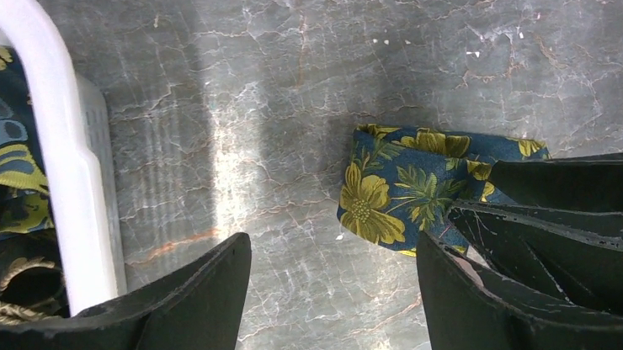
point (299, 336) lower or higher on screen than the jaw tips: lower
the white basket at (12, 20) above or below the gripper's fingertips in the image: above
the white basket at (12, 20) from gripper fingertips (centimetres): 12.7
